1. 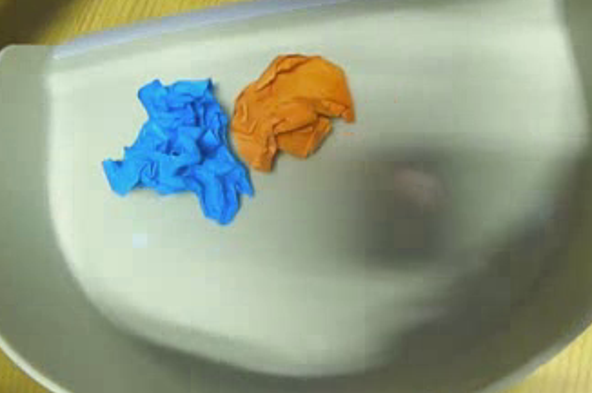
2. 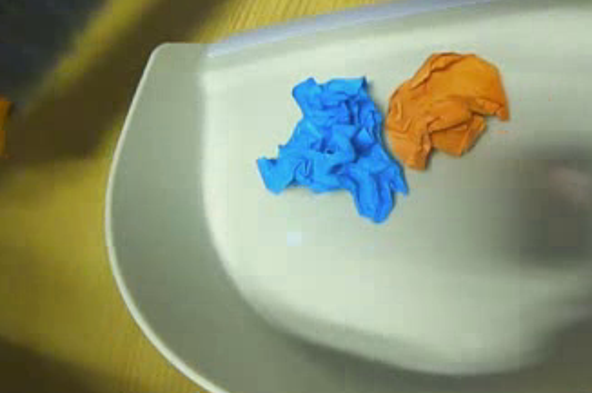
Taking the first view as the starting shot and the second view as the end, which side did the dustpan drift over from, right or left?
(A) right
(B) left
B
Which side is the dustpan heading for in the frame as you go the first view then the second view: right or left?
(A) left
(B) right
B
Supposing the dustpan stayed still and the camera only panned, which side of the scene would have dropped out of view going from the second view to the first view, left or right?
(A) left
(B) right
A
